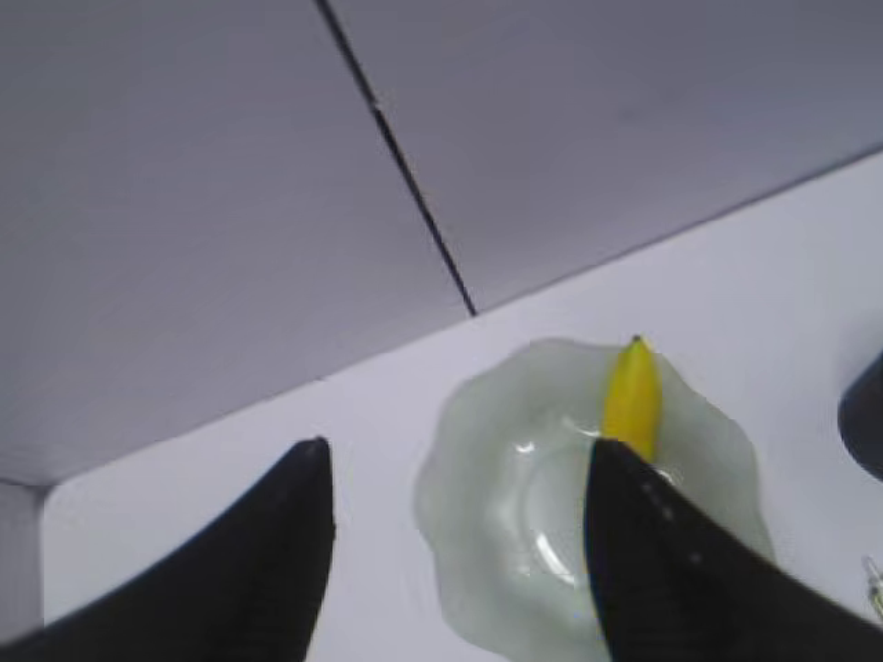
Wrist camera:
Would the gripper still be short of the pale green plate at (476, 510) after advancing 400 millimetres in the direction it points?
(A) Yes (B) No
(B)
Quick one: depth of the yellow banana?
(A) 98 millimetres (B) 202 millimetres (C) 48 millimetres (D) 413 millimetres
(D)
Give the horizontal offset in the image from the fingertips to the yellow banana.
(A) left by 112 millimetres (B) right by 112 millimetres
(B)
How far up or down in the gripper frame must the TCP shift to be aligned with the pale green plate?
(A) up by 225 millimetres (B) down by 225 millimetres
(B)
